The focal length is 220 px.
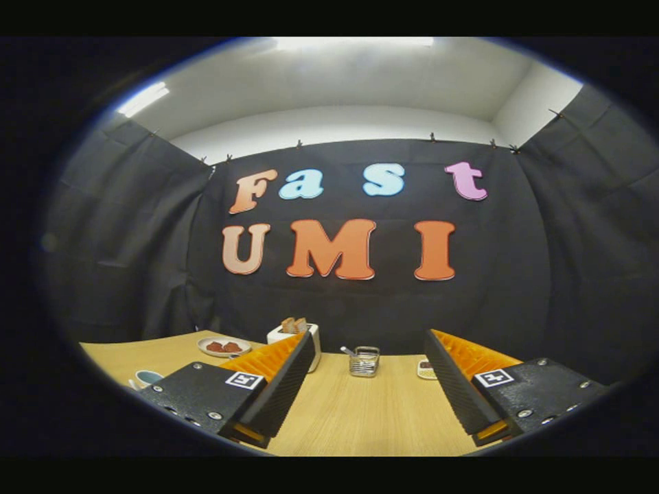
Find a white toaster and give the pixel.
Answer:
(292, 334)

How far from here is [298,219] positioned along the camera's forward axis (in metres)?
1.008

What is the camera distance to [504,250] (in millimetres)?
726

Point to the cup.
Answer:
[147, 378]

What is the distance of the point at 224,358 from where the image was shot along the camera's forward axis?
675 mm

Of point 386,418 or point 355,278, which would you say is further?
point 355,278

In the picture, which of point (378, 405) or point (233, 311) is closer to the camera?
point (378, 405)

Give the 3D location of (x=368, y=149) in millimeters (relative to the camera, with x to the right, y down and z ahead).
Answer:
(172, -552, 994)

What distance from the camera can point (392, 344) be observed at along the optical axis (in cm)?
79.5

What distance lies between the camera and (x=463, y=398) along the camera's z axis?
6.1cm

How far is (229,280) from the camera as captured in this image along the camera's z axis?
1.078 metres

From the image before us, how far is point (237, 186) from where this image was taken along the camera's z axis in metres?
1.179

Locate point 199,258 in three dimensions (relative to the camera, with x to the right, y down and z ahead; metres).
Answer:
(-0.750, 0.064, 1.132)

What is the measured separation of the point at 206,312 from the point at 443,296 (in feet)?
3.977

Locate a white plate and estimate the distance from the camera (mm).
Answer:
(224, 346), 814 mm

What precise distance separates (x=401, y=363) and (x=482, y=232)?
68.2 centimetres

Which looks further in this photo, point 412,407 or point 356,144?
point 356,144

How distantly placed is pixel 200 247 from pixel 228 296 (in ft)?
1.210

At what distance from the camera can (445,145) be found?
2.954 ft

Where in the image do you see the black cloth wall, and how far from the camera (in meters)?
(535,274), 0.645 meters

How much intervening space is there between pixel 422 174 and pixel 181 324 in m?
1.537

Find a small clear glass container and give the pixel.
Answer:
(365, 361)
